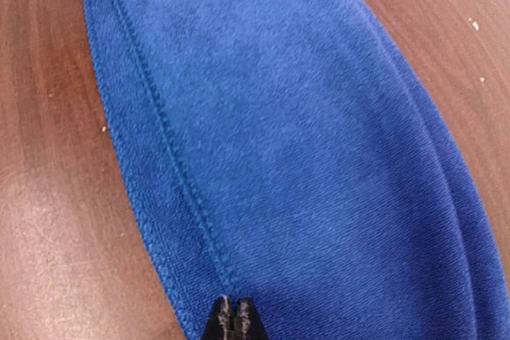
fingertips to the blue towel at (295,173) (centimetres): 5.5
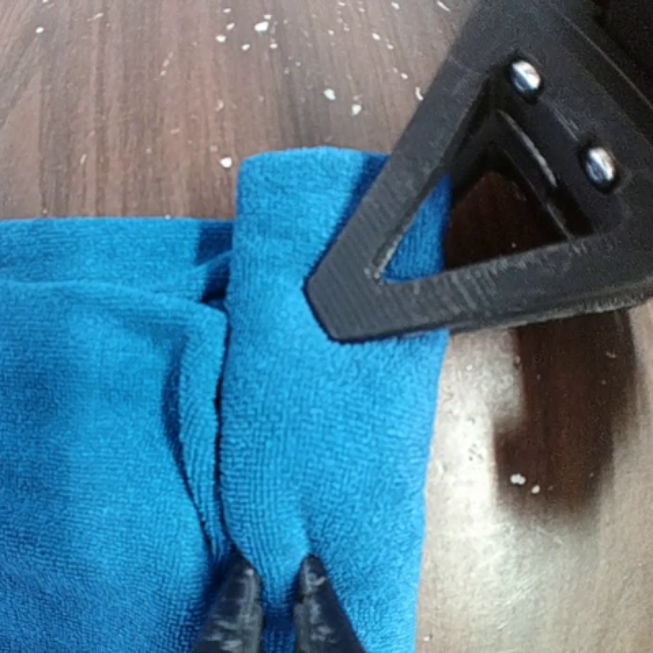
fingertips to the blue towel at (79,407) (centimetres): 6.1
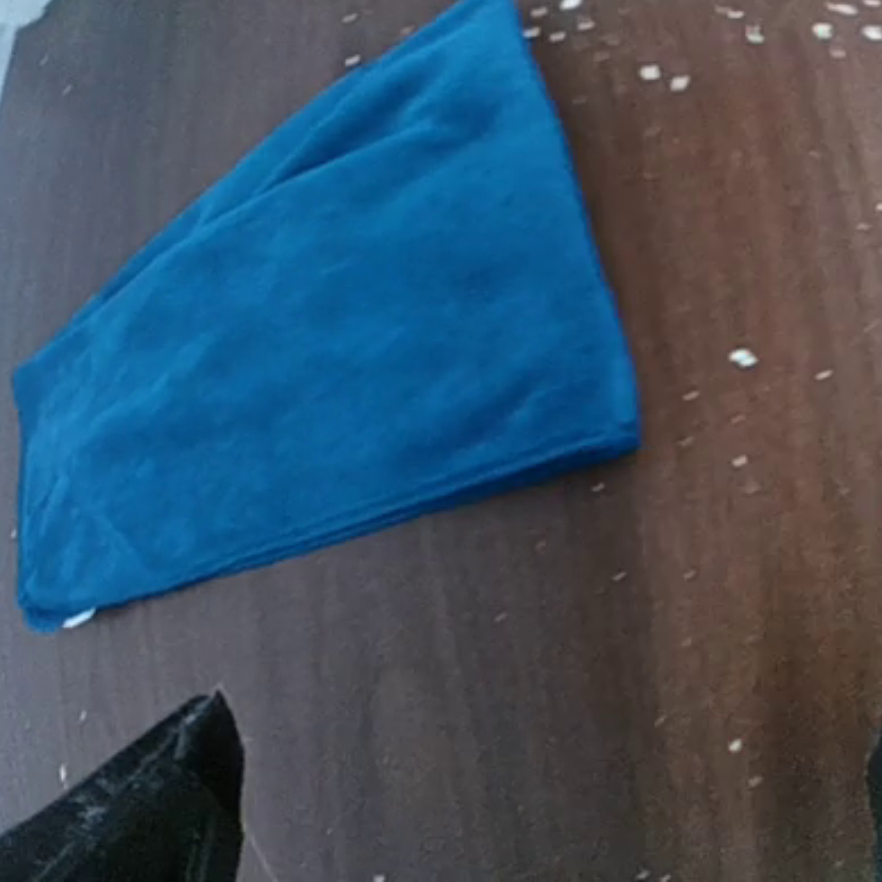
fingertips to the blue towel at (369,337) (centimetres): 14.9
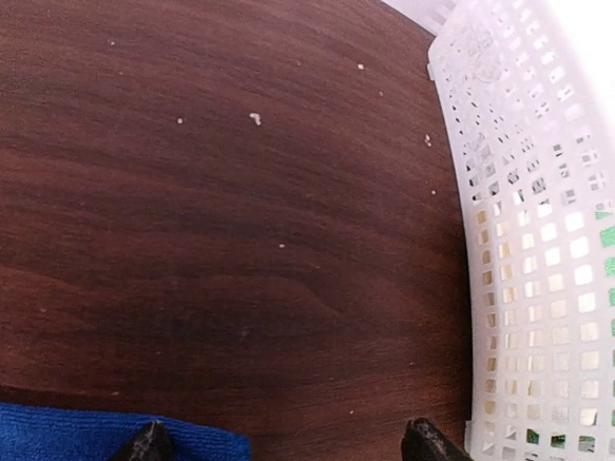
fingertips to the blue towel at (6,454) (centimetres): 8.5
